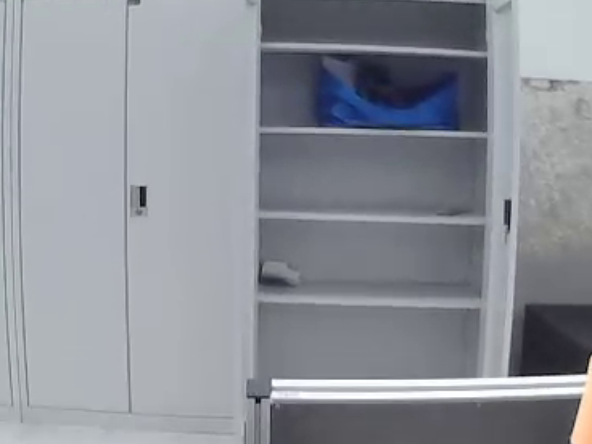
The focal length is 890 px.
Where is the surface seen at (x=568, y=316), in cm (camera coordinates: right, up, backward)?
(118.0, -40.0, -364.6)

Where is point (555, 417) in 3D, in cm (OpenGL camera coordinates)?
(45.8, -33.9, -146.1)

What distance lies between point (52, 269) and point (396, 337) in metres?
1.459

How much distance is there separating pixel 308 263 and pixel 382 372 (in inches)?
22.31

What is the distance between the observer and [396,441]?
1.472m

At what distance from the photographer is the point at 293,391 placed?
145.7cm

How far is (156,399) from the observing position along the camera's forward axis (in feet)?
11.619

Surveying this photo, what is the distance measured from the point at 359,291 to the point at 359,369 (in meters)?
0.342

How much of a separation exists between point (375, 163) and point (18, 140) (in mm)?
1471

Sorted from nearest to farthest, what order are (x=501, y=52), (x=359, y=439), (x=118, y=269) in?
1. (x=359, y=439)
2. (x=501, y=52)
3. (x=118, y=269)

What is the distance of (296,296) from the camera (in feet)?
11.757

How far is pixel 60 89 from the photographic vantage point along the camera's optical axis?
3.410 metres

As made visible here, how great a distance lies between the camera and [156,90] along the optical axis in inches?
134.14

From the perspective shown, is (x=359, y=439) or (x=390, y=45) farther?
(x=390, y=45)

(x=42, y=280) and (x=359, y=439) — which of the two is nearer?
(x=359, y=439)

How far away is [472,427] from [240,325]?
2.040 meters

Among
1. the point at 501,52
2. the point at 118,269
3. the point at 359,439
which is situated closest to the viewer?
the point at 359,439

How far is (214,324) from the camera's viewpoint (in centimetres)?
350.4

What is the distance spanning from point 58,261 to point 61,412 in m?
0.645

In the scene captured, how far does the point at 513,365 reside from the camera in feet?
12.640

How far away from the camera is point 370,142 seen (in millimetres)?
3664

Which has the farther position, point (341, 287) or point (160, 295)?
point (341, 287)

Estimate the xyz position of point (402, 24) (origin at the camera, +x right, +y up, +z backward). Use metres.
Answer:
(0.448, 0.818, -3.586)
